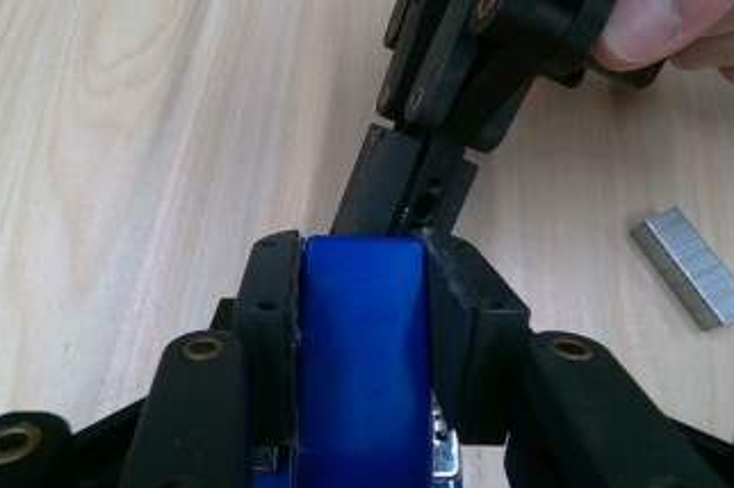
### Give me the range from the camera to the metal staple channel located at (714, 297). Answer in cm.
14.0 cm or so.

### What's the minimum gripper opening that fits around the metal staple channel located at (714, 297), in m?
The metal staple channel located at (714, 297): about 0.015 m.

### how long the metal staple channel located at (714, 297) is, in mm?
35 mm, roughly.

